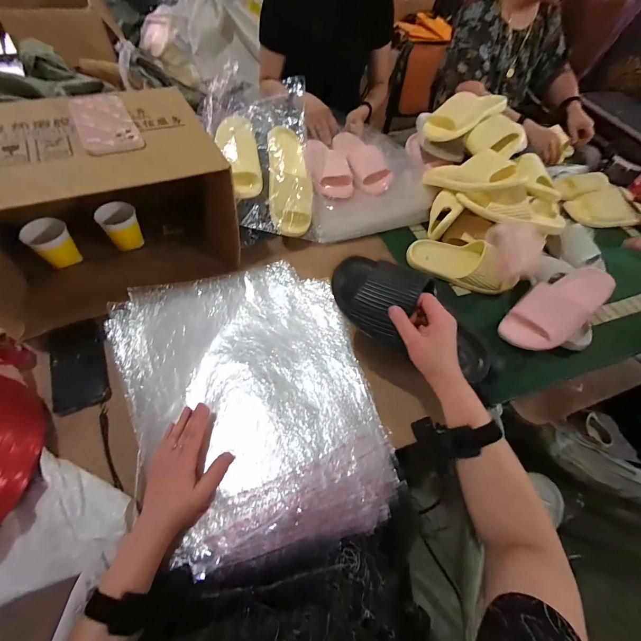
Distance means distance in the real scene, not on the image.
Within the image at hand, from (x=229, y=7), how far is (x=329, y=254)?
2110 mm

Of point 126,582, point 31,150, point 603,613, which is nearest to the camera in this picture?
point 126,582

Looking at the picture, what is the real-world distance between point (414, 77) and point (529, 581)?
6.214 ft

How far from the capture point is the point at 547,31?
120.1cm

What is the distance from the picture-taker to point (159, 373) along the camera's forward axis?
515 mm

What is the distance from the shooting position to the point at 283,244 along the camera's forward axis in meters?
0.76

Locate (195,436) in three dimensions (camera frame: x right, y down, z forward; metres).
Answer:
(-0.185, 0.171, 0.459)

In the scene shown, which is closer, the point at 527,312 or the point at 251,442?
the point at 251,442

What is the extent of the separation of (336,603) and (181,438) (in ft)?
1.14

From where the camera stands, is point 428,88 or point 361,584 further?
point 428,88

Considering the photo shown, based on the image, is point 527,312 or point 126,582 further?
point 527,312

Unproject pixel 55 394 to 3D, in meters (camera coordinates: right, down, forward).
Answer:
(-0.438, 0.123, 0.514)

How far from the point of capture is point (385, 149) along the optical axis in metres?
0.93

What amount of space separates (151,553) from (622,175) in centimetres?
176.6

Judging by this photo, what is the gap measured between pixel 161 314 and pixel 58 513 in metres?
0.30

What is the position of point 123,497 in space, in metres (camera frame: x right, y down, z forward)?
(-0.274, 0.246, 0.432)

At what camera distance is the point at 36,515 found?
1.364 ft

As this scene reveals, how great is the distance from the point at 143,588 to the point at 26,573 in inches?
6.19

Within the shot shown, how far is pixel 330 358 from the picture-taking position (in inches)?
22.26

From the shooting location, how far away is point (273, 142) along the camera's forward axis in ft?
2.25

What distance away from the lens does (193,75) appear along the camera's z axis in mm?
2089

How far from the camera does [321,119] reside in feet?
3.07

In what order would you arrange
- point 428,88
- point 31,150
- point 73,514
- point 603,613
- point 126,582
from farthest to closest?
point 428,88, point 603,613, point 31,150, point 73,514, point 126,582
